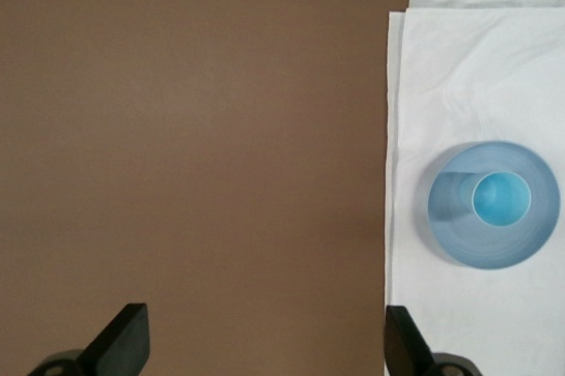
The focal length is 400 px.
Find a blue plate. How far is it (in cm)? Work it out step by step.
Location: (454, 229)
Opposite edges: (421, 205), (560, 205)
Span in the image = 560 - 421 = 139 px
True span: about 21.0 cm
Distance from the camera = focal length * true span / span in the image = 400 * 21.0 / 139 = 60.4 cm
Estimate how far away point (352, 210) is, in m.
0.630
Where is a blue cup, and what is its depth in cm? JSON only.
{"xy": [503, 198], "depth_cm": 58.7}
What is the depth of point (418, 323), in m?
0.644
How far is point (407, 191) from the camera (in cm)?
62.2
